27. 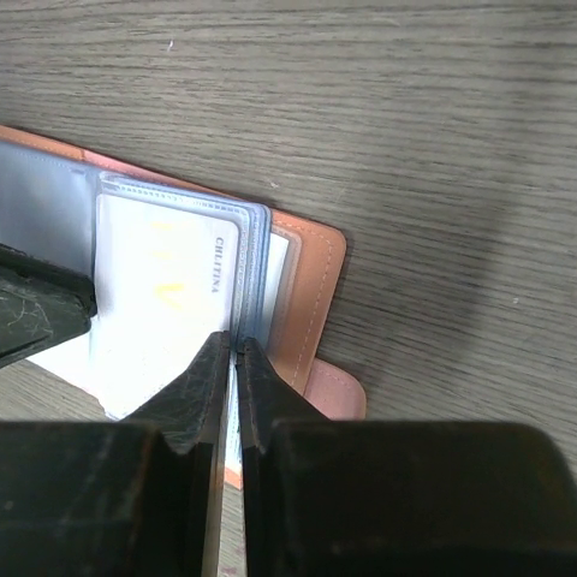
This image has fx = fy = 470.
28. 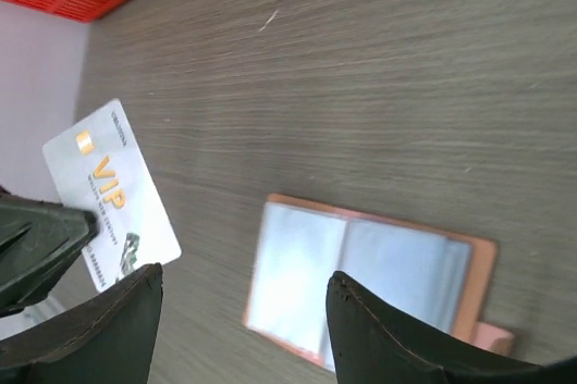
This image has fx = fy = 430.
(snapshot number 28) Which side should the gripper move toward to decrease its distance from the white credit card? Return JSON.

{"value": "left"}

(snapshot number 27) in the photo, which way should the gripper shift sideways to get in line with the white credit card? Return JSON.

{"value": "left"}

